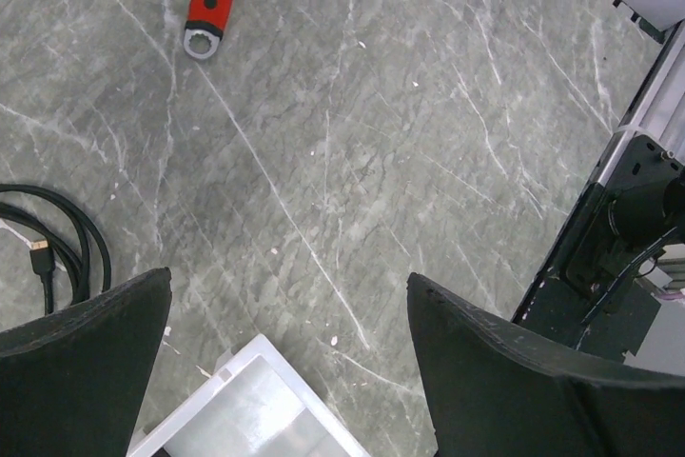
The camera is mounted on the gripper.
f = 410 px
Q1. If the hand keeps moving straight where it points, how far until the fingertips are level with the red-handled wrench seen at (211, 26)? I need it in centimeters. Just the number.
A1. 30.1

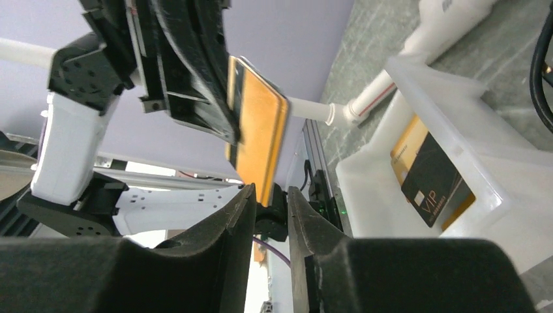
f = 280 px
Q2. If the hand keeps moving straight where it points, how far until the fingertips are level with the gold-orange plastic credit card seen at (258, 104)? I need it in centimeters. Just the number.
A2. 4.7

